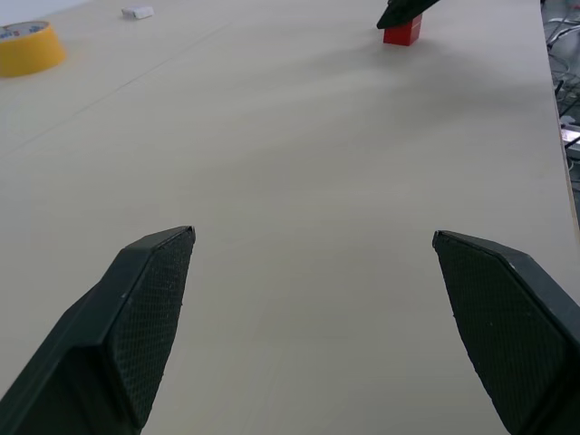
1. Work out how far the point at column 375, row 41 is from the camera's viewpoint. Roughly is fine.
45 centimetres
2. The point at column 552, row 159 further away than the point at column 100, row 347? (Y/N)
Y
3. Give the depth of the point at column 463, row 316 relative to the camera. Roughly is fine.
9 centimetres
4. How much is the distance from the point at column 375, row 41 to the point at column 128, row 284? Roughly is fine.
47 centimetres
5. How far back from the lens is the point at column 545, row 372? Roughly is fine.
6 centimetres
6. What's the range from the camera to the point at column 128, row 284? Roughly is fine.
7 centimetres
